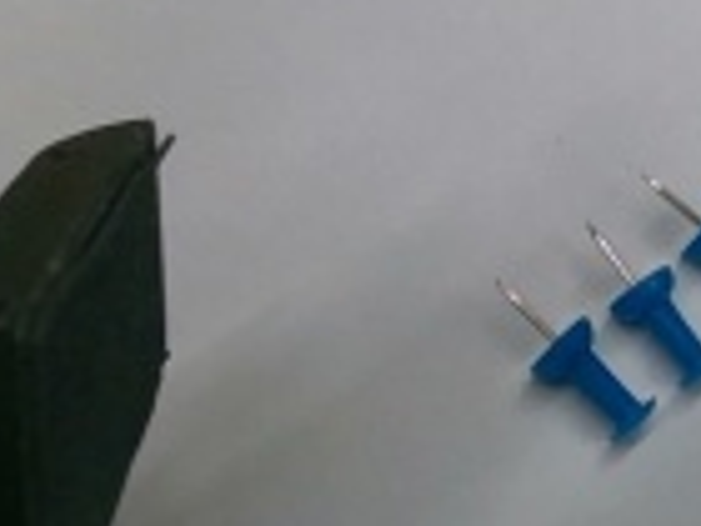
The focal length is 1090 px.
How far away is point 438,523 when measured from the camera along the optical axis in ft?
0.398

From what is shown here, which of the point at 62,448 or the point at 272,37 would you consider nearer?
the point at 62,448

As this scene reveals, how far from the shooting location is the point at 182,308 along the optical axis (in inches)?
5.16

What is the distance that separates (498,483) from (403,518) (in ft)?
0.037

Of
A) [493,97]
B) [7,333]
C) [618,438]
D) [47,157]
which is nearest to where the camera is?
[7,333]

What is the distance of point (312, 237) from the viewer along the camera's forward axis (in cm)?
13.7

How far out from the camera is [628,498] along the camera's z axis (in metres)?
0.124

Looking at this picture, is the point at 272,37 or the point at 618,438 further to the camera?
the point at 272,37

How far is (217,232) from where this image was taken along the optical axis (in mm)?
136

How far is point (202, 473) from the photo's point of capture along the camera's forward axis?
4.81 inches

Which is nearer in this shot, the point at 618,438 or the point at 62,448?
the point at 62,448

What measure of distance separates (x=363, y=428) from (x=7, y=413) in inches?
2.43

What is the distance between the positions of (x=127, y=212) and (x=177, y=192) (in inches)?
2.08

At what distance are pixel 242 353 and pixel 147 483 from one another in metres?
0.018

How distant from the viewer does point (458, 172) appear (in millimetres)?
143

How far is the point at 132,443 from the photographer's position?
0.091 m

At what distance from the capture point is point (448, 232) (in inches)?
5.46

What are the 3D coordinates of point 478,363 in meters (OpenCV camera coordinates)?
(0.015, 0.011, 0.130)

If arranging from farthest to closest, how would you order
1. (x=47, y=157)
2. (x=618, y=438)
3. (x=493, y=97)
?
(x=493, y=97)
(x=618, y=438)
(x=47, y=157)

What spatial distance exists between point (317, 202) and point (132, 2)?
0.140 ft

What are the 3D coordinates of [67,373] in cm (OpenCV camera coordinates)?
(-1.9, 0.7, 7.5)

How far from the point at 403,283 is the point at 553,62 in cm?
4.3

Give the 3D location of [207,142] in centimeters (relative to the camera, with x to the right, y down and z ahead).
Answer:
(-1.9, -1.6, 14.3)
